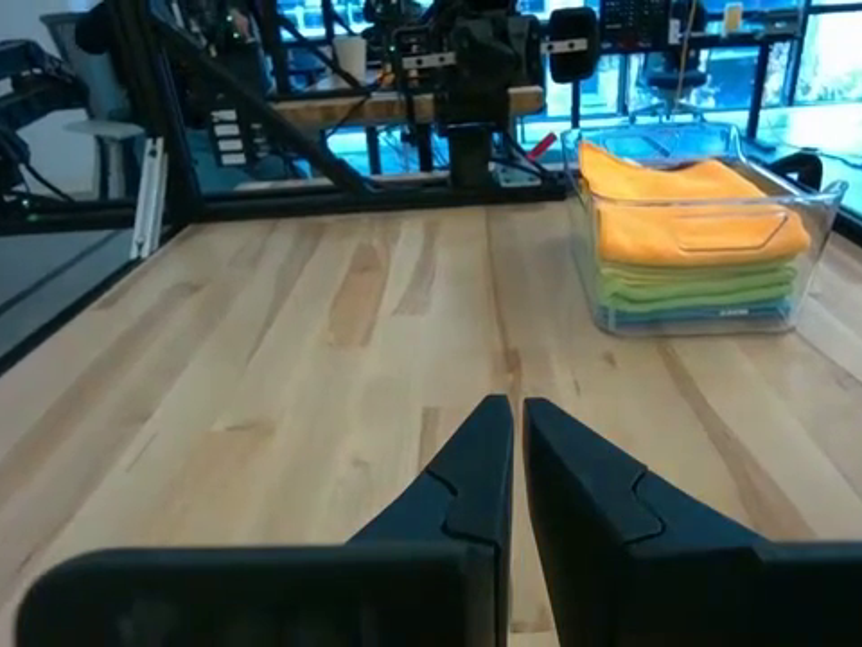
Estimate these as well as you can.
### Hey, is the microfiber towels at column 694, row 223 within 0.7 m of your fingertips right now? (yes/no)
Yes.

